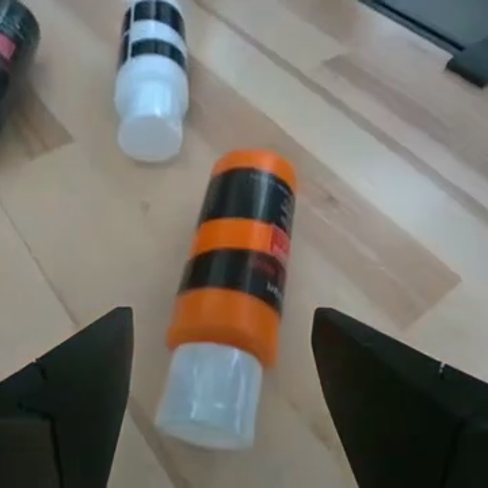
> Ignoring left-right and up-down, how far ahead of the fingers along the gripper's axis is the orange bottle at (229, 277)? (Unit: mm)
20 millimeters
